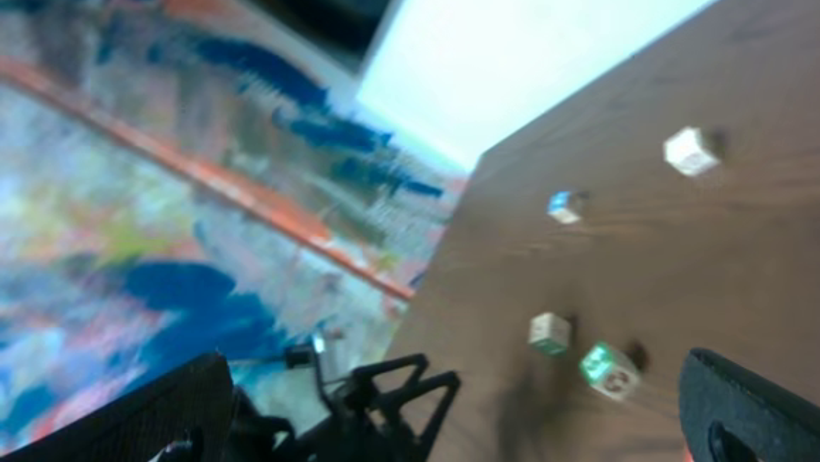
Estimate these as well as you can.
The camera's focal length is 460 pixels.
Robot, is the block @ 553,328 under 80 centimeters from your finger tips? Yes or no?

yes

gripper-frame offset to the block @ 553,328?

10.5 centimeters right, then 22.7 centimeters down, then 31.0 centimeters forward

